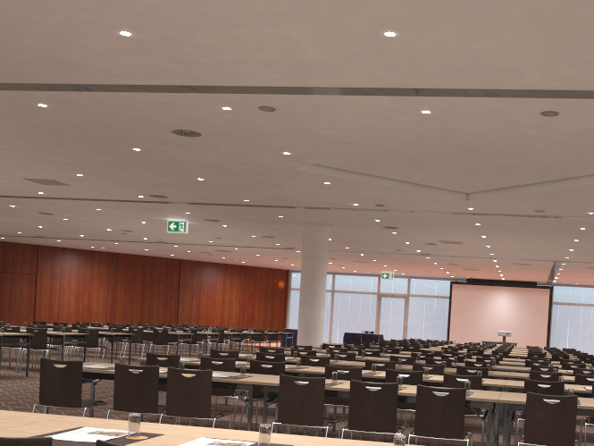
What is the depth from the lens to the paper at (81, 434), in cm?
381.8
